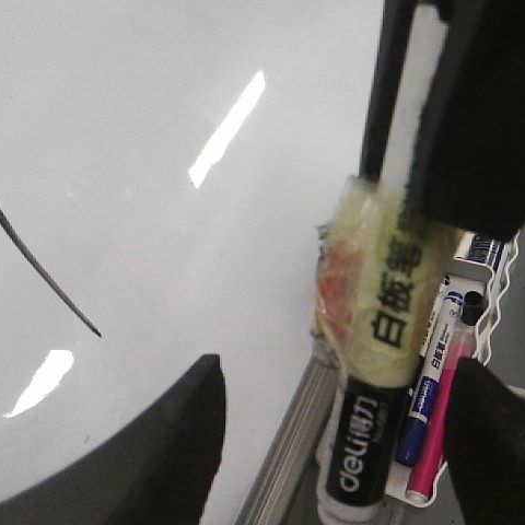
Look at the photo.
Does the marker at pixel <419, 489> appear on the left or right relative to the tool tip?
right
If the hand keeps moving straight where it points, how far until the fingertips are level with the marker at pixel <419, 489>? Give it in inches. Leave out the unit.
7.3
on the wrist cam picture how far up or down is the marker at pixel <419, 489> from where the fingers aim
Give it in inches.
down 8.4
